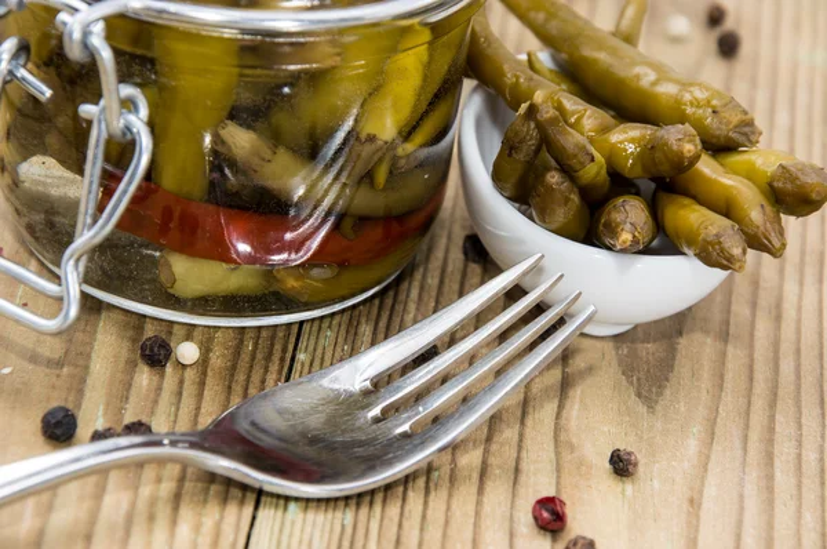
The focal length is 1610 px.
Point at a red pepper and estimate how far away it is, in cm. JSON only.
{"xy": [261, 231], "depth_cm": 34.8}
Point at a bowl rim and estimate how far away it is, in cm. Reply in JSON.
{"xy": [509, 210], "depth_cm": 37.4}
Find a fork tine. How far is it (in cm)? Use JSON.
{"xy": [432, 328], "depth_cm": 36.0}
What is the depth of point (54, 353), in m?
0.360
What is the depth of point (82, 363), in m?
0.359
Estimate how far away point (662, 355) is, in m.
0.386
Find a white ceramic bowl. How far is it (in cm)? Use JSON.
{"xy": [578, 262], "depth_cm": 36.9}
